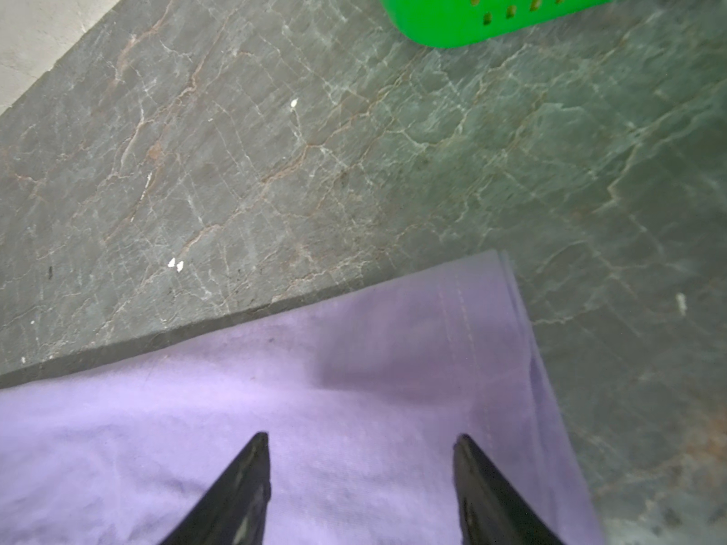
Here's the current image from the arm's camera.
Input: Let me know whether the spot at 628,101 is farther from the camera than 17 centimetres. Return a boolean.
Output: False
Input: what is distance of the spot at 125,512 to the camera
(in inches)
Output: The depth is 6.5 inches.
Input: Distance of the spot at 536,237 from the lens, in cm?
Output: Around 11.1 centimetres.
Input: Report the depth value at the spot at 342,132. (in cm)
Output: I'd say 14.7 centimetres.
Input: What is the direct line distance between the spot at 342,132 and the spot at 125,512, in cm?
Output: Close to 22.0 centimetres.
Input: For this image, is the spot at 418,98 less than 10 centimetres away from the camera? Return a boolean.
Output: False
